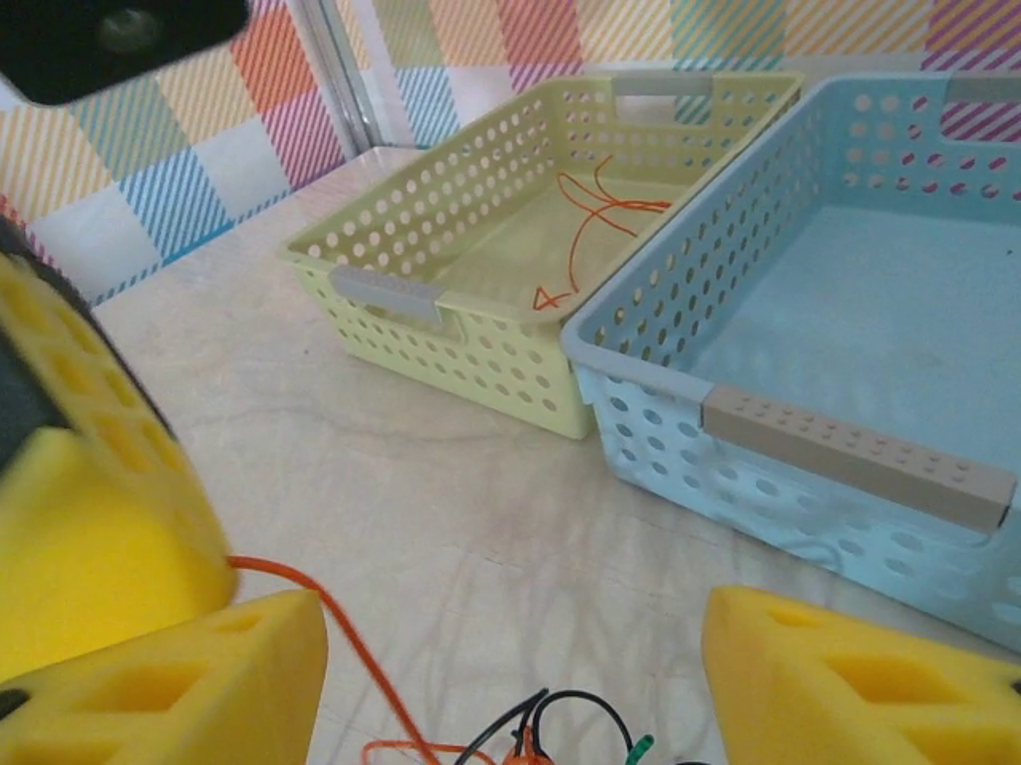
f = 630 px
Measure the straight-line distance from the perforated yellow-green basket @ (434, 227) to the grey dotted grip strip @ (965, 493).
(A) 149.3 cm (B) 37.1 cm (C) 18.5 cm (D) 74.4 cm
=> (B)
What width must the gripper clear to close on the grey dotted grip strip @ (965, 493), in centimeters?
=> 1.6 cm
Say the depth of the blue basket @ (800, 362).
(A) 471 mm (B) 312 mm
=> (B)
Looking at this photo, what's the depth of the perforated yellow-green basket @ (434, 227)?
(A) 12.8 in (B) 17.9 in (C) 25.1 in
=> (B)
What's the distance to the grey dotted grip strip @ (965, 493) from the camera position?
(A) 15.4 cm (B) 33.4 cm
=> (A)
